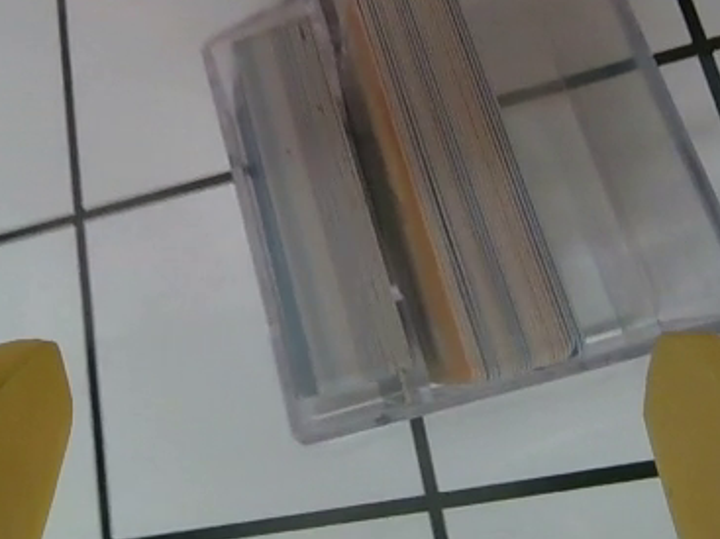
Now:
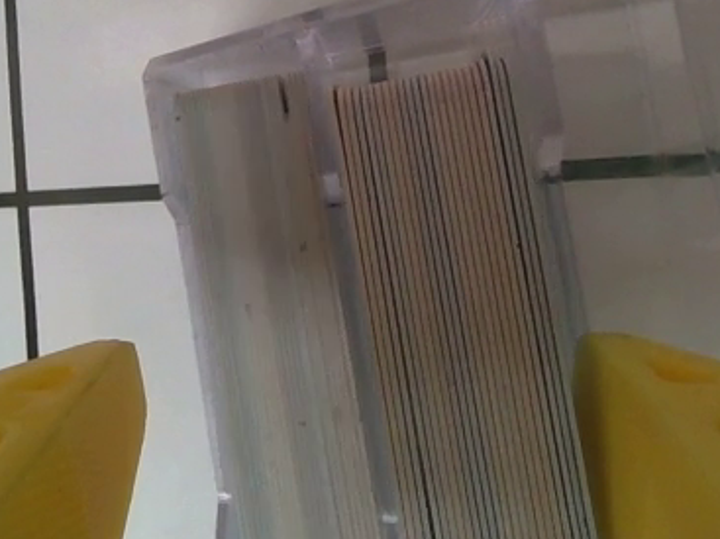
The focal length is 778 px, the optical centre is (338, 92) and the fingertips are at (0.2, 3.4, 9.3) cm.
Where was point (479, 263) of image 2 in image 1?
[453, 84]
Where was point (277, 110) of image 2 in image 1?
[298, 38]
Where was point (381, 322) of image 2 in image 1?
[401, 126]
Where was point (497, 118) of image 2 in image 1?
out of view
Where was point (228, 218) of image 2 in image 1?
[271, 104]
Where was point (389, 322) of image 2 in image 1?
[407, 126]
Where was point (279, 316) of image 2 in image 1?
[309, 154]
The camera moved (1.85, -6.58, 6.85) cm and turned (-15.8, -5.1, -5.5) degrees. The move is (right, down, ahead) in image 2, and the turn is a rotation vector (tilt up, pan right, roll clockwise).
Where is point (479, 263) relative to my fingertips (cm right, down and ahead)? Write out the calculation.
Match in image 1: (453, 84)
Lens distortion: small
Corrected for the turn = (453, 84) rotated by (15.8, 5.1, 5.5) degrees = (542, -123)
Disparity in y = -123 − 263 = -386 px
Pixels from centre = -123 − 92 = -215 px
Depth = (focal length × move down − pixels from centre × move ahead) / disparity = (778 × (-6.58) − (-215) × 6.85) / (-386) = (-5119.24 − (-1472.75)) / (-386) = -3646.49 / (-386) = 9.4 cm
Right of the camera = (x − centre x) × depth / focal length = (479 − 338) × 9.4 / 778 = 1.7 cm
Down from the camera = (y − centre y) × depth / focal length = (263 − 92) × 9.4 / 778 = 2.1 cm
Offset = (right, down, depth) − fingertips = (1.7, 2.1, 9.4) − (0.2, 3.4, 9.3) = (1.5, -1.3, 0.1) cm
Would closing now pinch that exact spot? maybe
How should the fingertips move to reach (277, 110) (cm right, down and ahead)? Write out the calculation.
Match in image 1: (298, 38)
Lens distortion: small
Corrected for the turn = (298, 38) rotated by (15.8, 5.1, 5.5) degrees = (384, -188)
Disparity in y = -188 − 110 = -298 px
Pixels from centre = -188 − 92 = -280 px
Depth = (focal length × move down − pixels from centre × move ahead) / disparity = (778 × (-6.58) − (-280) × 6.85) / (-298) = (-5119.24 − (-1918)) / (-298) = -3201.24 / (-298) = 10.7 cm
Right of the camera = (x − centre x) × depth / focal length = (277 − 338) × 10.7 / 778 = -0.8 cm
Down from the camera = (y − centre y) × depth / focal length = (110 − 92) × 10.7 / 778 = 0.2 cm
Offset = (right, down, depth) − fingertips = (-0.8, 0.2, 10.7) − (0.2, 3.4, 9.3) = (-1.0, -3.2, 1.4) cm
Would closing now pinch that exact spot? no
